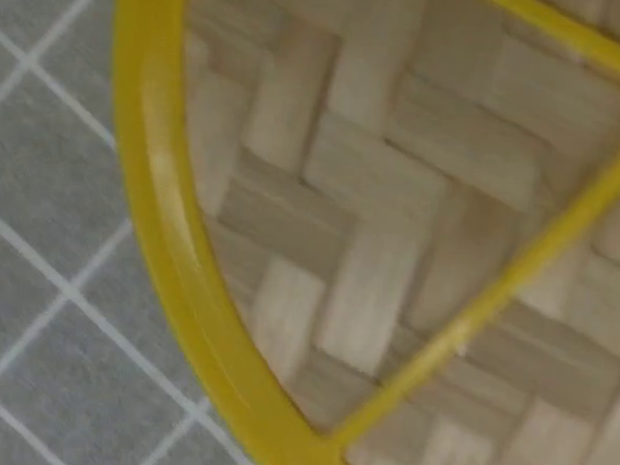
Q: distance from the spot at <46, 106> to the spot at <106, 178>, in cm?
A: My estimate is 2.4 cm.
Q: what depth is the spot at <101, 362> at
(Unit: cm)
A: It's about 28.0 cm away.
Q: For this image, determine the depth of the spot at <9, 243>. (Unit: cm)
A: Somewhere near 27.3 cm.
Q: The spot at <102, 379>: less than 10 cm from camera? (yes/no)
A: no
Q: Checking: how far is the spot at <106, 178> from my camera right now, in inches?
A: It's roughly 10.5 in from the lens.
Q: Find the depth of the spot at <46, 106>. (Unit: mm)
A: Roughly 264 mm.
